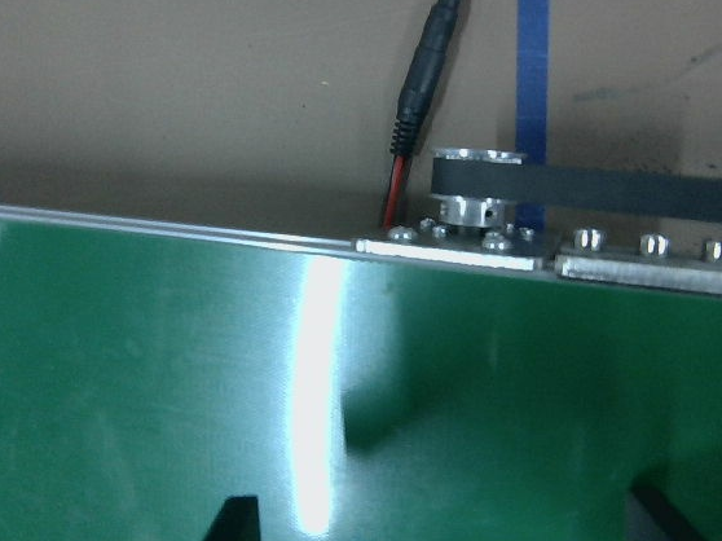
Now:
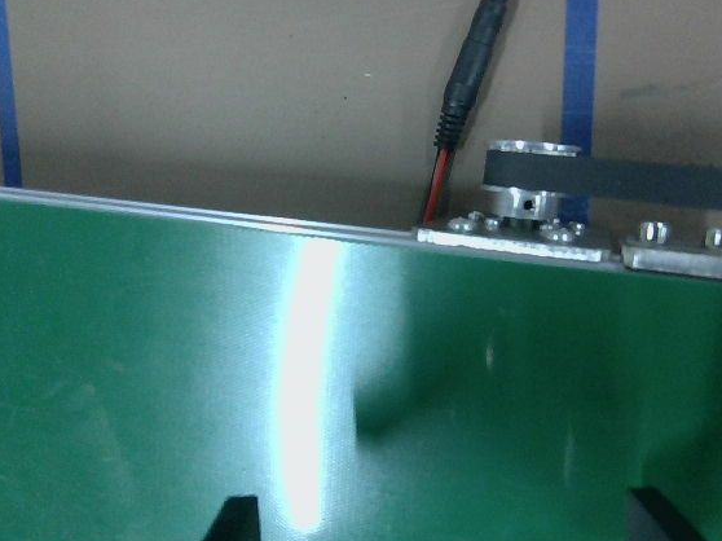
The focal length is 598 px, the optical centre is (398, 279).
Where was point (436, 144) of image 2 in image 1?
[393, 151]
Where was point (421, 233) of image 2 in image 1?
[359, 243]
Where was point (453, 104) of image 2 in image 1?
[407, 111]
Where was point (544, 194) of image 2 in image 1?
[489, 202]
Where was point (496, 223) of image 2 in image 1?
[443, 231]
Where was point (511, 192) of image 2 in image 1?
[457, 200]
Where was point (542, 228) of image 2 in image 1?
[487, 235]
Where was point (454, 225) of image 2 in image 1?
[394, 235]
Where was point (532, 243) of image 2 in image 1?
[467, 252]
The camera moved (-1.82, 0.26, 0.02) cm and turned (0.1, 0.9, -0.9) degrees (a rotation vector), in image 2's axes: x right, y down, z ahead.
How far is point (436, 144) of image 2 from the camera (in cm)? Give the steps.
Same point in image 1: (393, 151)
Lens distortion: small
With the camera's turn undone = (393, 151) rotated by (-0.1, -0.9, 0.9) degrees = (386, 152)
Disparity in x = 386 − 436 = -50 px
Pixels from centre = 386 − 398 = -12 px
Depth = (focal length × move right − pixels from centre × move ahead) / disparity = (598 × (-1.82) − (-12) × 0.02) / (-50) = (-1088.36 − (-0.24)) / (-50) = -1088.12 / (-50) = 21.8 cm
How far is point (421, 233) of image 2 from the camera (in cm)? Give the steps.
Same point in image 1: (359, 243)
Lens distortion: small
With the camera's turn undone = (359, 243) rotated by (-0.1, -0.9, 0.9) degrees = (350, 243)
Disparity in x = 350 − 421 = -71 px
Pixels from centre = 350 − 398 = -48 px
Depth = (focal length × move right − pixels from centre × move ahead) / disparity = (598 × (-1.82) − (-48) × 0.02) / (-71) = (-1088.36 − (-0.96)) / (-71) = -1087.4 / (-71) = 15.3 cm
